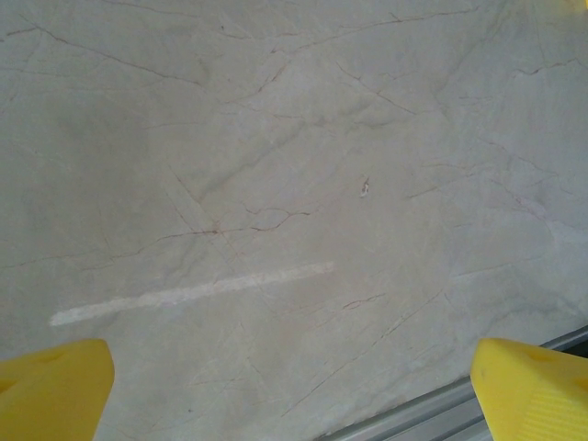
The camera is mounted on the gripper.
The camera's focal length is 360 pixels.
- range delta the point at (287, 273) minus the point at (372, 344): -4 centimeters
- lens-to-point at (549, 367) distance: 7 centimeters
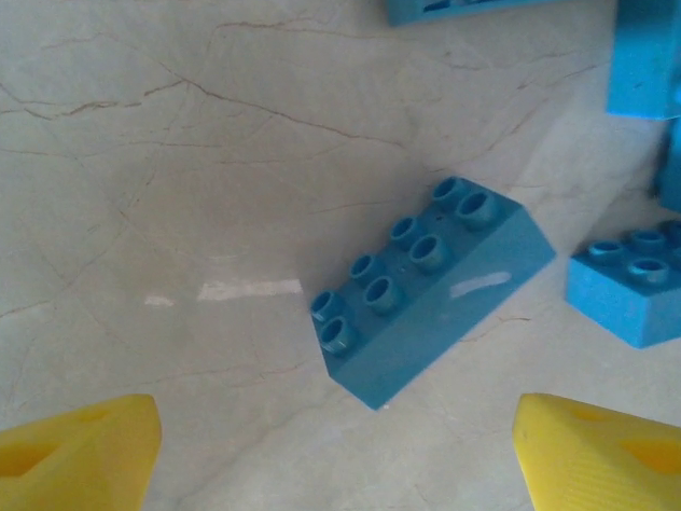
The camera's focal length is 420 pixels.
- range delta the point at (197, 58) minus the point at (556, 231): -4 centimeters
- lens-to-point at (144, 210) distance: 11 centimeters
